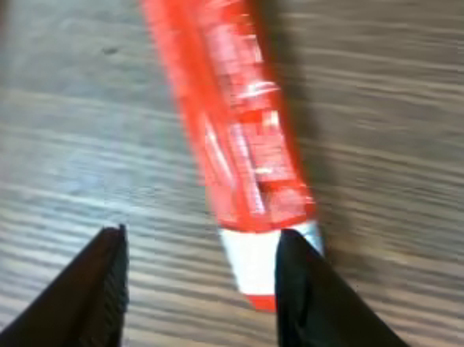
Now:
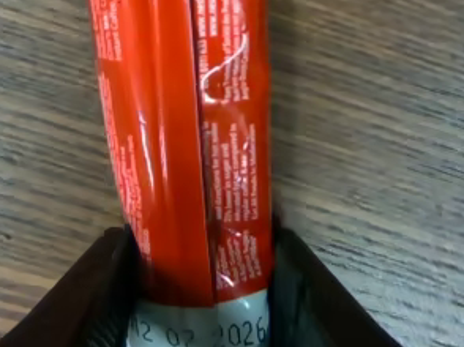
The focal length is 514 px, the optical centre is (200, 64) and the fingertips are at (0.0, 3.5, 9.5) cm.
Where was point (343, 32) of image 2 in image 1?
[327, 29]
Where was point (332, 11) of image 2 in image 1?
[315, 17]
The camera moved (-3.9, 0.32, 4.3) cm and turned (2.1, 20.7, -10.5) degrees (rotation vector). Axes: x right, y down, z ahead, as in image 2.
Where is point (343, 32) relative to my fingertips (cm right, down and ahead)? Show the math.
Same point in image 1: (327, 29)
Lens distortion: small
With the camera's turn undone = (327, 29) rotated by (-2.1, -20.7, 10.5) degrees = (142, 55)
Shift in x = 142 − 343 = -201 px
Pixels from centre = 142 − 200 = -58 px
Depth = (focal length × move right − pixels from centre × move ahead) / shift = (514 × (-3.9) − (-58) × 4.3) / (-201) = (-2004.6 − (-249.4)) / (-201) = -1755.2 / (-201) = 8.7 cm
Right of the camera = (x − centre x) × depth / focal length = (343 − 200) × 8.7 / 514 = 2.4 cm
Down from the camera = (y − centre y) × depth / focal length = (32 − 64) × 8.7 / 514 = -0.5 cm
Offset = (right, down, depth) − fingertips = (2.4, -0.5, 8.7) − (0.0, 3.5, 9.5) = (2.4, -4.0, -0.8) cm
Would closing now pinch that exact spot? no
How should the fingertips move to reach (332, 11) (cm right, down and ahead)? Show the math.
Same point in image 1: (315, 17)
Lens distortion: small
With the camera's turn undone = (315, 17) rotated by (-2.1, -20.7, 10.5) degrees = (133, 41)
Shift in x = 133 − 332 = -199 px
Pixels from centre = 133 − 200 = -67 px
Depth = (focal length × move right − pixels from centre × move ahead) / shift = (514 × (-3.9) − (-67) × 4.3) / (-199) = (-2004.6 − (-288.1)) / (-199) = -1716.5 / (-199) = 8.6 cm
Right of the camera = (x − centre x) × depth / focal length = (332 − 200) × 8.6 / 514 = 2.2 cm
Down from the camera = (y − centre y) × depth / focal length = (11 − 64) × 8.6 / 514 = -0.9 cm
Offset = (right, down, depth) − fingertips = (2.2, -0.9, 8.6) − (0.0, 3.5, 9.5) = (2.2, -4.4, -0.9) cm
Would closing now pinch that exact spot? no
